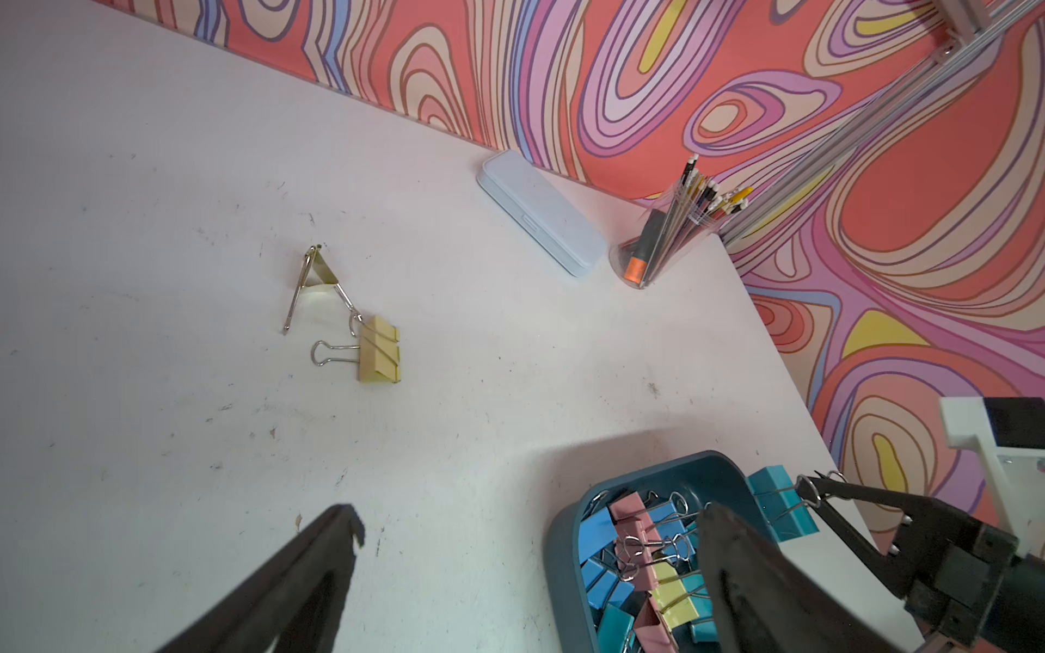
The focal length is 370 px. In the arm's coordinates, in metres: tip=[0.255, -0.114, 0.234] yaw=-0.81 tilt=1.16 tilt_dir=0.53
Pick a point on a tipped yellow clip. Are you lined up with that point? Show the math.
Tipped yellow clip: pixel (321, 277)
Where the gripper would land if lowered vertically: (374, 576)
Error right in the picture ≈ -0.096 m
Error up in the picture ≈ 0.206 m
Picture right, in the arm's axes = (cos(yaw), sin(yaw)) = (cos(-0.81), sin(-0.81)) = (0.689, -0.724)
Picture up, in the arm's axes = (-sin(yaw), cos(yaw)) = (0.724, 0.689)
Move = error right × picture right + error up × picture up = -0.096 × (0.689, -0.724) + 0.206 × (0.724, 0.689) = (0.083, 0.211) m
Goal = tip + move = (0.255, -0.114) + (0.083, 0.211) = (0.338, 0.097) m
Distance to move = √(0.083² + 0.211²) = 0.227 m
Lined up (within 0.02 m)? 0.227 ≥ 0.02, so no
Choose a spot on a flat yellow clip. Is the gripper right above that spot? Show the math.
Flat yellow clip: pixel (379, 356)
Where the gripper would land if lowered vertically: (374, 576)
Error right in the picture ≈ -0.033 m
Error up in the picture ≈ 0.148 m
Picture right, in the arm's axes = (cos(yaw), sin(yaw)) = (cos(-0.81), sin(-0.81)) = (0.689, -0.724)
Picture up, in the arm's axes = (-sin(yaw), cos(yaw)) = (0.724, 0.689)
Move = error right × picture right + error up × picture up = -0.033 × (0.689, -0.724) + 0.148 × (0.724, 0.689) = (0.084, 0.126) m
Goal = tip + move = (0.255, -0.114) + (0.084, 0.126) = (0.339, 0.012) m
Distance to move = √(0.084² + 0.126²) = 0.151 m
Lined up (within 0.02 m)? 0.151 ≥ 0.02, so no
